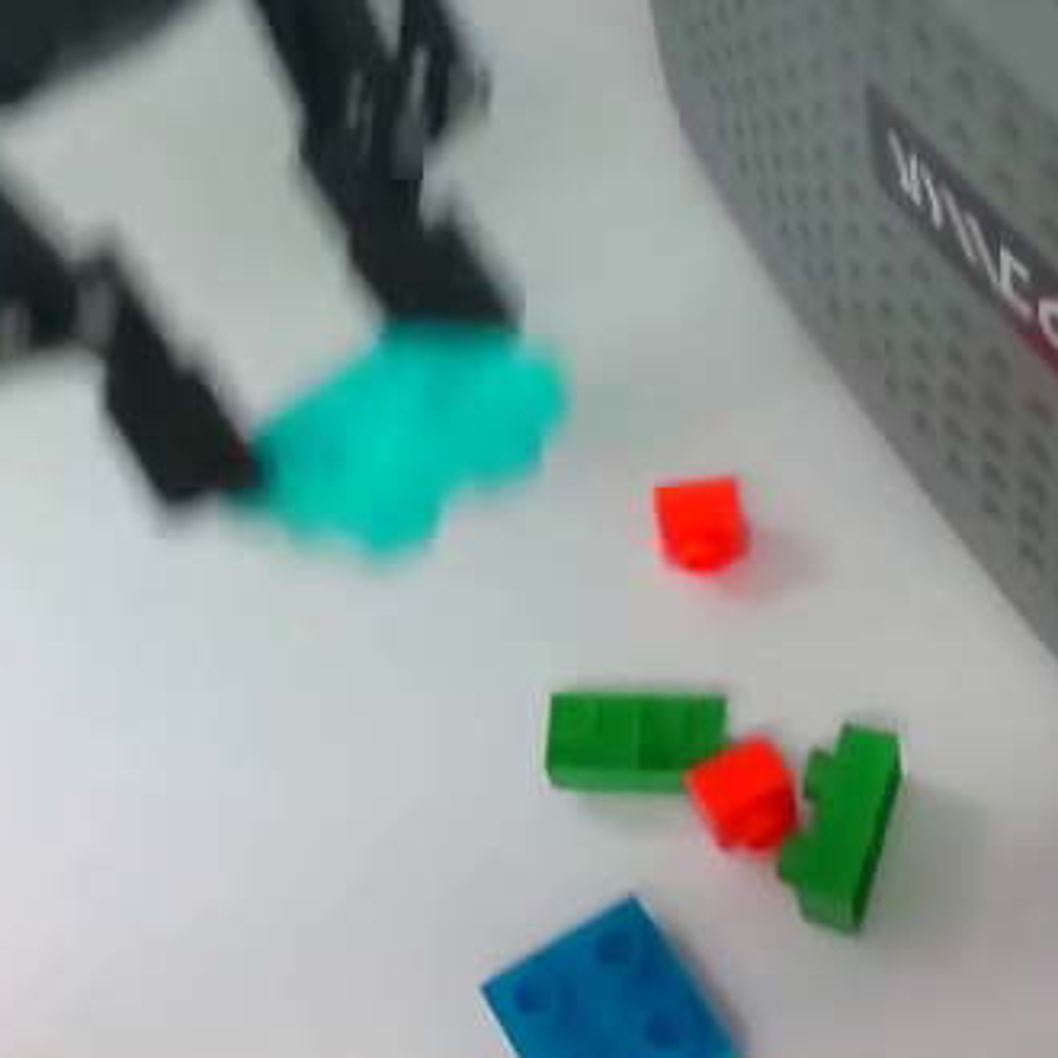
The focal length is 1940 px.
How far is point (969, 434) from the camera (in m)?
0.314
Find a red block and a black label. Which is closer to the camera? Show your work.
Red block: at (742, 793), depth ≈ 32.8 cm
Black label: at (1056, 319), depth ≈ 26.0 cm
Compare the depths: 26.0 < 32.8
Answer: black label
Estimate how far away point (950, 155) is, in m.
0.271
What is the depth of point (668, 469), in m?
0.387
